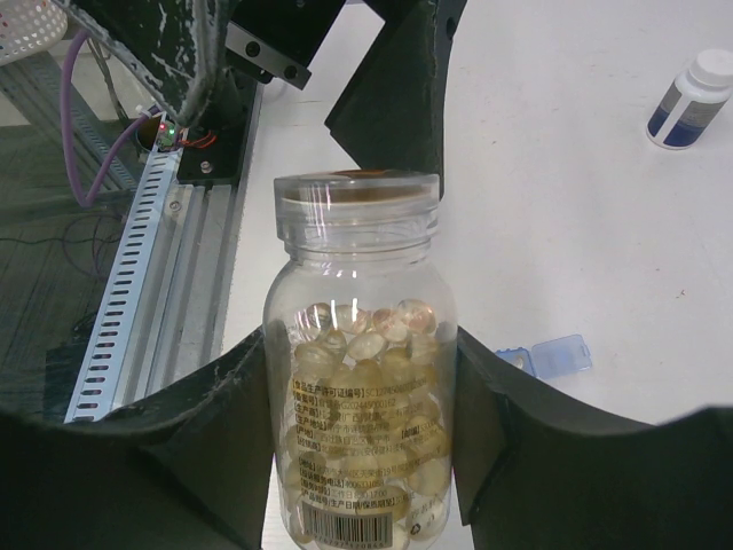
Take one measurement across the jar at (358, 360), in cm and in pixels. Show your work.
Physical size ≈ 4.7 cm
Opposite edges: (267, 360), (454, 360)
Size in pixels = 454 - 267 = 187 px
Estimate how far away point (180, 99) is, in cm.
9.2
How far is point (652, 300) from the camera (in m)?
0.39
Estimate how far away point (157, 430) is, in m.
0.06
